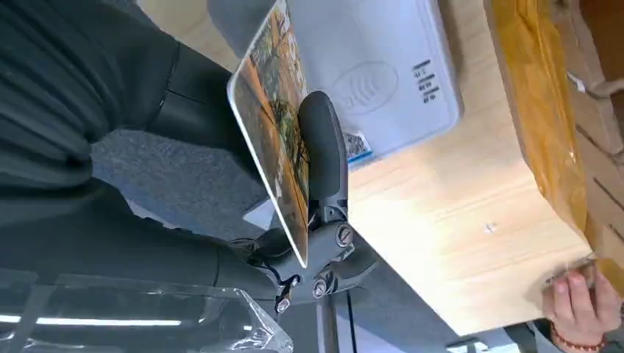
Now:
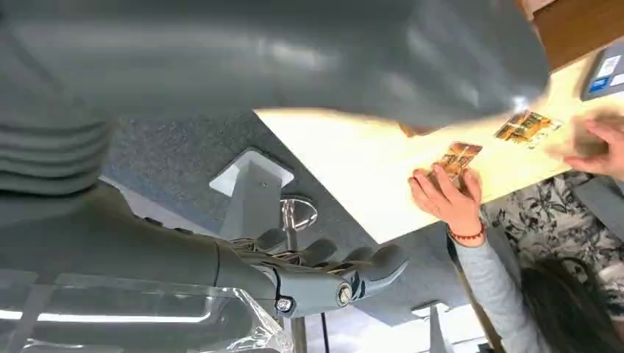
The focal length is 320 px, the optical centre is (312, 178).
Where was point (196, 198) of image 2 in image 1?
[229, 229]
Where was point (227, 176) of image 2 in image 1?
[264, 210]
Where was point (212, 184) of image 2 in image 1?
[246, 218]
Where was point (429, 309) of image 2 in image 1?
[466, 347]
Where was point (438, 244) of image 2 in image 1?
hidden
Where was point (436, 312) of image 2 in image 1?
[474, 349]
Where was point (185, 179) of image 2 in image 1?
[219, 211]
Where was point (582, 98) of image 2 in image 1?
out of view
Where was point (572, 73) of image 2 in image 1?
out of view
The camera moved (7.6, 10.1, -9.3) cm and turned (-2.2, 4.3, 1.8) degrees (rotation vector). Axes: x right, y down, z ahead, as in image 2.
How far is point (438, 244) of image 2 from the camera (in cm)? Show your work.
Same point in image 1: hidden, so can't triangulate
Depth by eye ≈ 230.9 cm
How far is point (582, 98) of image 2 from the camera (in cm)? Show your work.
Same point in image 1: out of view, so can't triangulate
Depth by eye ≈ 41.0 cm
